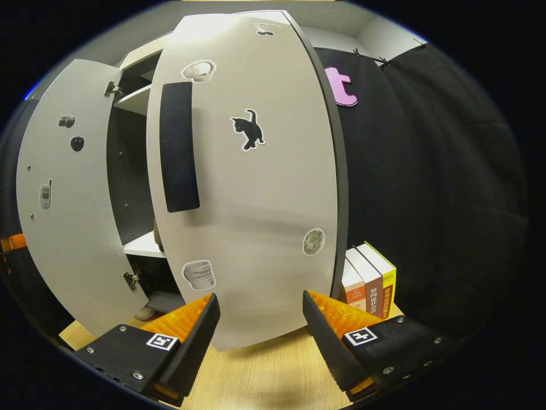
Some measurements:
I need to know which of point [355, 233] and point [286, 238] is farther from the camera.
Point [355, 233].
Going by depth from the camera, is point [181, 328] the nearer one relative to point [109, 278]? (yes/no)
yes
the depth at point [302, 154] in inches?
Close to 10.0in.
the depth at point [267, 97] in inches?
Its depth is about 8.6in.
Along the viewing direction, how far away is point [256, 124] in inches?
8.7in, roughly.
